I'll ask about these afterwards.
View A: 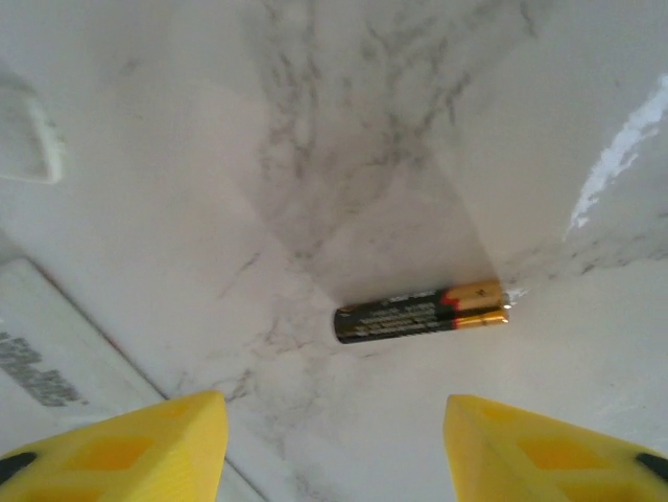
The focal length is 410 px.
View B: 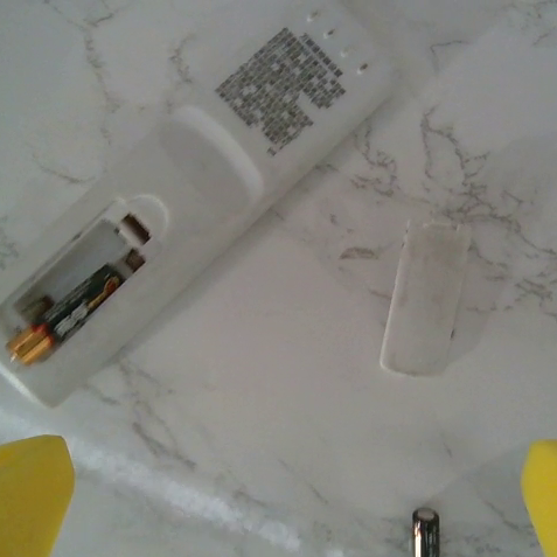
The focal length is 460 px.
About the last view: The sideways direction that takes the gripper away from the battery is left.
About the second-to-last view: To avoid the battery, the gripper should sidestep left.
